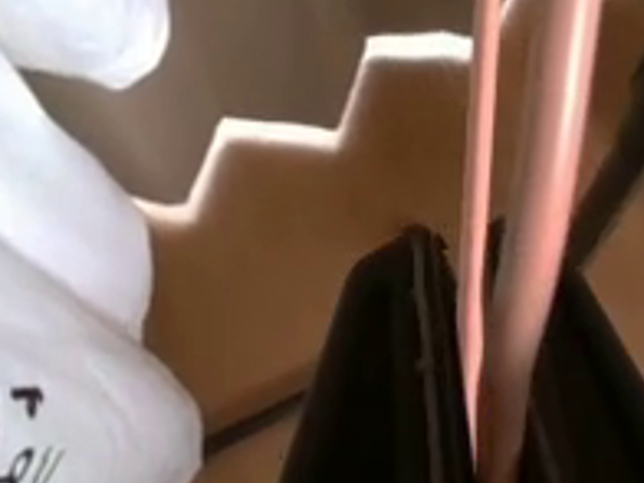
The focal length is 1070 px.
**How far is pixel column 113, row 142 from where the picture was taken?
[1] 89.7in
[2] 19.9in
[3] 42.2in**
3

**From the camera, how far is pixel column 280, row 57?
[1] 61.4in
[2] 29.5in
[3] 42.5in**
3

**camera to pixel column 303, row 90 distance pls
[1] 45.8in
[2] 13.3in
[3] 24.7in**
1

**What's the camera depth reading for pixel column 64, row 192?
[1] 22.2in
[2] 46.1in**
1

